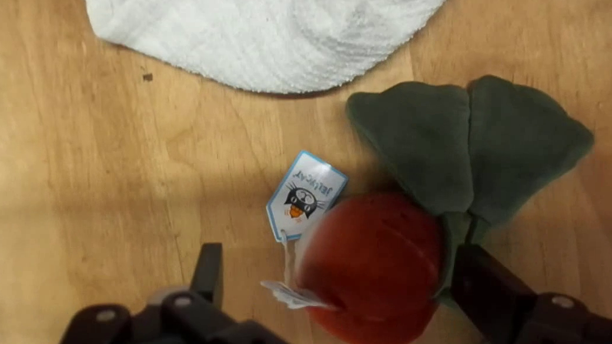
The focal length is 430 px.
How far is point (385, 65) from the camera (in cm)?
23.7
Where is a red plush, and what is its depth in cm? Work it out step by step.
Position in the image: (370, 251)
Endpoints: (298, 263), (438, 276)
Apparent size = √((438 - 298)² + (276 - 263)²) = 141 px
Physical size ≈ 6.2 cm
Distance from the camera = focal length · physical size / apparent size = 430 · 6.2 / 141 = 18.9 cm
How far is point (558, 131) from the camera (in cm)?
20.6
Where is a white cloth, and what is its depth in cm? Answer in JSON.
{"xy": [273, 38], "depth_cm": 21.2}
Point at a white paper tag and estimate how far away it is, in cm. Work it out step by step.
Position in the image: (312, 183)
Endpoints: (276, 240), (326, 162)
Apparent size = √((326 - 276)² + (240 - 162)²) = 93 px
Physical size ≈ 5.4 cm
Distance from the camera = focal length · physical size / apparent size = 430 · 5.4 / 93 = 25.0 cm
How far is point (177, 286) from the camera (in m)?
0.274
